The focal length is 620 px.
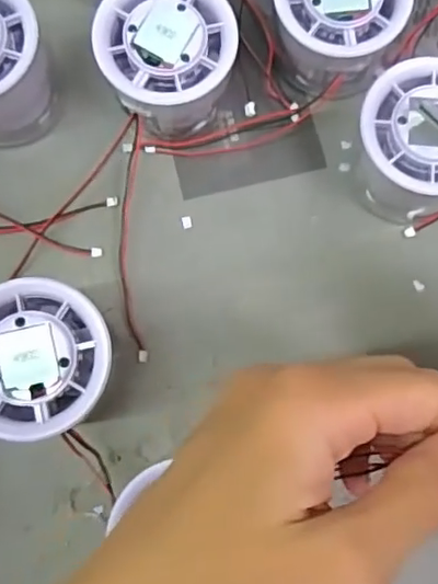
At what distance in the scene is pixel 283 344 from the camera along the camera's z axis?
11.06 inches

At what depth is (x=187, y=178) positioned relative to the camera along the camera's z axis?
11.69 inches

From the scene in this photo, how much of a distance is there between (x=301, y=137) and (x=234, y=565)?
20.8 centimetres

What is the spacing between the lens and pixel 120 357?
0.283 meters

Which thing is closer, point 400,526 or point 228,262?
point 400,526

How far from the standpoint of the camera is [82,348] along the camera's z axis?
24.0 centimetres

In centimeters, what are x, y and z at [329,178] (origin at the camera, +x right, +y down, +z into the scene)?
(5.3, -5.5, 29.4)

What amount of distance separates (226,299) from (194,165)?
6.7 cm

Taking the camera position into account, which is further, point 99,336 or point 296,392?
point 99,336

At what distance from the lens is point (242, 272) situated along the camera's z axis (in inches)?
11.36

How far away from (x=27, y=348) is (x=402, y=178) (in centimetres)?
15.7

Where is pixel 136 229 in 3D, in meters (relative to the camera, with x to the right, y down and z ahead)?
(-0.038, -0.029, 0.292)

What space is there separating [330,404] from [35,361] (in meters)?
0.122

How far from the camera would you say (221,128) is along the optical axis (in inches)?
11.80

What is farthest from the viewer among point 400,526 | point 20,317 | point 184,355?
point 184,355

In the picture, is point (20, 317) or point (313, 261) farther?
point (313, 261)

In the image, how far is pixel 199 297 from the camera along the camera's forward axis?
28.7cm

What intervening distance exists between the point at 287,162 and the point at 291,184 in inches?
0.44

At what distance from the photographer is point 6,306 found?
0.238 meters

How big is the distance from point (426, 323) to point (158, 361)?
0.123 metres

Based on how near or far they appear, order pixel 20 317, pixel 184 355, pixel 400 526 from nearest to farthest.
pixel 400 526, pixel 20 317, pixel 184 355

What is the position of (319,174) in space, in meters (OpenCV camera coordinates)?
(0.048, -0.056, 0.295)

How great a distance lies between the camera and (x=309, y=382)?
0.530 ft
